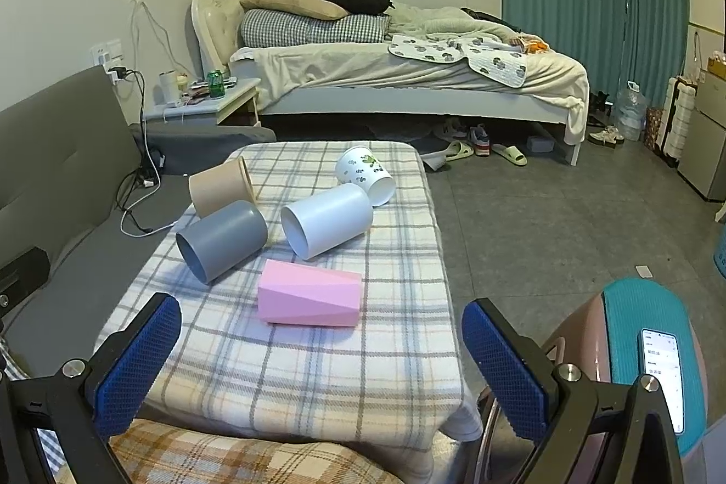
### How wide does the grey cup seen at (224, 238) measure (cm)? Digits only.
6.7

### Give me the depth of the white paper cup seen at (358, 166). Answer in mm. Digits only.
503

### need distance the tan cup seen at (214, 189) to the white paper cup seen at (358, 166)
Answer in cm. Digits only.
21.3

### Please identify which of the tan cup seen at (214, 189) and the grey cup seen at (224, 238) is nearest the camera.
grey cup

